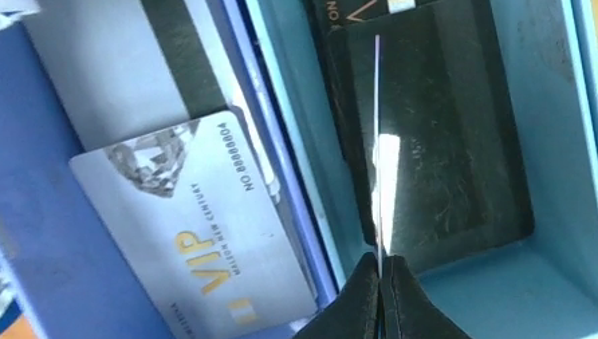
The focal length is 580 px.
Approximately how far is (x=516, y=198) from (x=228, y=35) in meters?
0.113

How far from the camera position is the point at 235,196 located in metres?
0.199

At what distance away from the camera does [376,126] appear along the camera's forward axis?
0.625 ft

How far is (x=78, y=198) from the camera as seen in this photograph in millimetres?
193

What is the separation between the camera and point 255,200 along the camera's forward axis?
20.0 cm

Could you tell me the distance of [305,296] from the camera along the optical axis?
0.698ft

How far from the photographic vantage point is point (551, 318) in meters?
0.163

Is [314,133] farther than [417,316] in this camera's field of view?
Yes

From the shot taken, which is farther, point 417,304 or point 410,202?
point 410,202

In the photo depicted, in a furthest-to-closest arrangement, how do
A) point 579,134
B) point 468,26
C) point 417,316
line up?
1. point 468,26
2. point 579,134
3. point 417,316

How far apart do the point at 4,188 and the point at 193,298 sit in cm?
8.0

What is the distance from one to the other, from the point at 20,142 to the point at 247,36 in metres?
0.077

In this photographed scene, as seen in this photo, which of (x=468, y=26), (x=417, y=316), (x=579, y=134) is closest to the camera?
(x=417, y=316)

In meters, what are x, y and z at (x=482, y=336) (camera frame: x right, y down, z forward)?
(0.056, 0.051, 0.168)

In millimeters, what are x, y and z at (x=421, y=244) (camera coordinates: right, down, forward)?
(44, 27, 201)

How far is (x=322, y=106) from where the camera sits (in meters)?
0.205

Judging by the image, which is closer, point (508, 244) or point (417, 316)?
point (417, 316)

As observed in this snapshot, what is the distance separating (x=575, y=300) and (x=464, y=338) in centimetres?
9.9

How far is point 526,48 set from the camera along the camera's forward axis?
6.57 inches

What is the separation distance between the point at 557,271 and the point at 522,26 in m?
0.083

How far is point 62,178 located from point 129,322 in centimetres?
5.1

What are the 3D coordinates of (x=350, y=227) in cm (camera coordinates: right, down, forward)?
(1.8, 2.0, 20.0)

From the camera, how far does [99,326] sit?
7.05 inches
